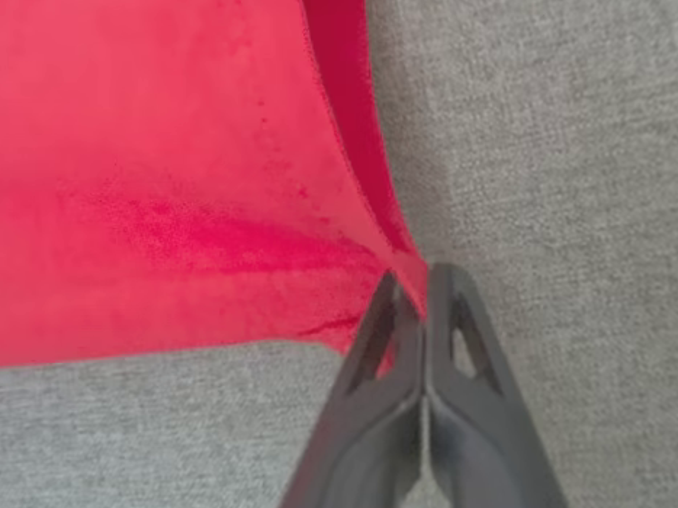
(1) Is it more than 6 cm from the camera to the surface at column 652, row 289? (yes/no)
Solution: yes
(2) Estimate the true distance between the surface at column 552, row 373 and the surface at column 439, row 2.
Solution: Best guess: 6.7 cm.
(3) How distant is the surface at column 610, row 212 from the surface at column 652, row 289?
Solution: I'd say 1.4 cm.
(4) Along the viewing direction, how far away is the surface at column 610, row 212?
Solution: Roughly 11.0 cm.
